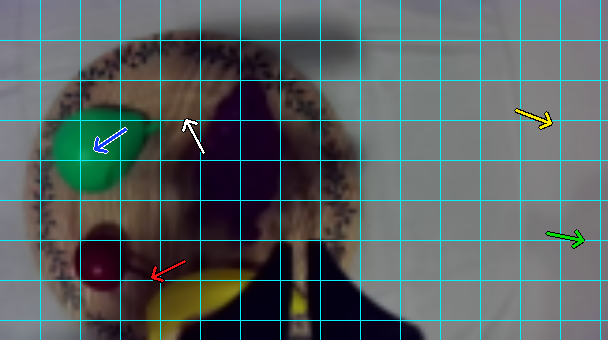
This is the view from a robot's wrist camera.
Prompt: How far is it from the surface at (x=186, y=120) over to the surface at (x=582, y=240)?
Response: The distance separating the surface at (x=186, y=120) and the surface at (x=582, y=240) is roughly 45.4 centimetres.

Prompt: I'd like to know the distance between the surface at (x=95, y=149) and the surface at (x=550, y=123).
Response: The distance separating the surface at (x=95, y=149) and the surface at (x=550, y=123) is roughly 46.5 centimetres.

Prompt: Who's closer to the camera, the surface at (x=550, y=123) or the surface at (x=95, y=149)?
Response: Comparing the surface at (x=550, y=123) and the surface at (x=95, y=149), the smaller distance from the camera belongs to the surface at (x=95, y=149).

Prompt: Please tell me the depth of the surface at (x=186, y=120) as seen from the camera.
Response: From where the picture was taken, the surface at (x=186, y=120) is about 28.0 centimetres away.

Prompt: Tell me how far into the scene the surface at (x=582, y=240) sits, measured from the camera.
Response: From the lens, the surface at (x=582, y=240) is about 33.1 centimetres away.

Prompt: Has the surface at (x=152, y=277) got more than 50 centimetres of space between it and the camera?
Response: Nope.

